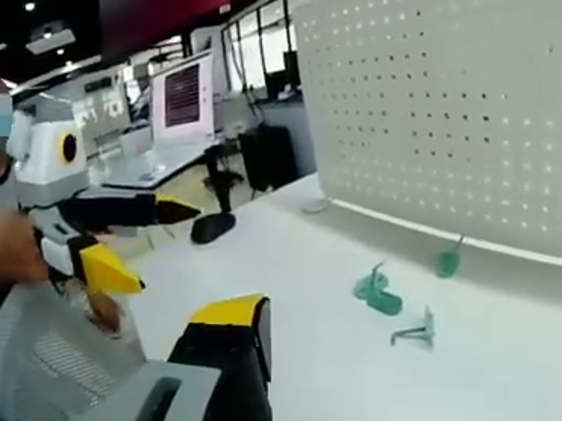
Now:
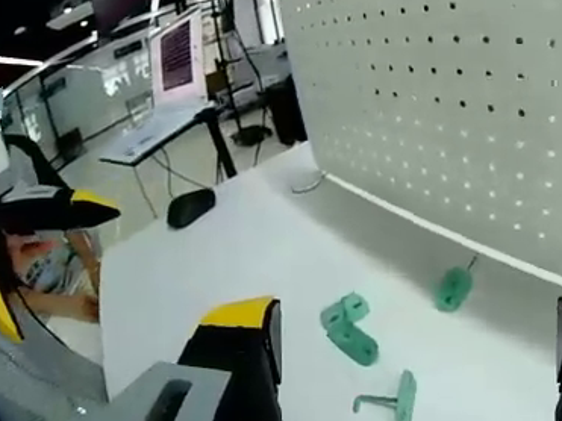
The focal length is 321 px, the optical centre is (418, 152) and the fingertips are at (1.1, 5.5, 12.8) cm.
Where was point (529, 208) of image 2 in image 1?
[505, 204]
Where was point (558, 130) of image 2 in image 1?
[532, 152]
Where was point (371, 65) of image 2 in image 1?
[381, 112]
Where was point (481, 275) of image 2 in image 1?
[467, 253]
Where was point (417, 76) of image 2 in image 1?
[418, 120]
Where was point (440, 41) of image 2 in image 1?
[435, 96]
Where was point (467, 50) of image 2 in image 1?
[459, 103]
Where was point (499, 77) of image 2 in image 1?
[484, 120]
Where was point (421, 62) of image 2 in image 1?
[421, 111]
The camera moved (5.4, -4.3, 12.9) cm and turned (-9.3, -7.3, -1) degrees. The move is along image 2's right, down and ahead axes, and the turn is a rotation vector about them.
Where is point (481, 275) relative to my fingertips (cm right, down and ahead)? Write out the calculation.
Match in image 1: (467, 253)
Lens distortion: small
With the camera's turn undone = (467, 253) rotated by (9.3, 7.3, 1) degrees = (506, 201)
Disparity in y = 201 - 275 = -74 px
Pixels from centre = 201 - 152 = 49 px
Depth = (focal length * move down - pixels from centre * move ahead) / disparity = (321 * (-4.3) - 49 * 12.9) / (-74) = (-1380.3 - 632.1) / (-74) = -2012.4 / (-74) = 27.2 cm
Right of the camera ~ 5.7 cm
Down from the camera ~ 11.2 cm
From the fingertips = (right, down, depth) - fingertips = (5.7, 11.2, 27.2) - (1.1, 5.5, 12.8) = (4.6, 5.7, 14.4) cm
Would closing now pinch that exact spot? no
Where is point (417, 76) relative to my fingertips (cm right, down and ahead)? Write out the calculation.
Match in image 1: (418, 120)
Lens distortion: small
With the camera's turn undone = (418, 120) rotated by (9.3, 7.3, 1) degrees = (461, 66)
Disparity in x = 461 - 417 = 44 px
Pixels from centre = 461 - 418 = 43 px
Depth = (focal length * move right - pixels from centre * move ahead) / disparity = (321 * 5.4 - 43 * 12.9) / 44 = (1733.4 - 554.7) / 44 = 1178.7 / 44 = 26.8 cm
Right of the camera ~ -0.1 cm
Down from the camera ~ -6.5 cm
From the fingertips = (right, down, depth) - fingertips = (-0.1, -6.5, 26.8) - (1.1, 5.5, 12.8) = (-1.2, -12.0, 14.0) cm
Would closing now pinch that exact spot? no
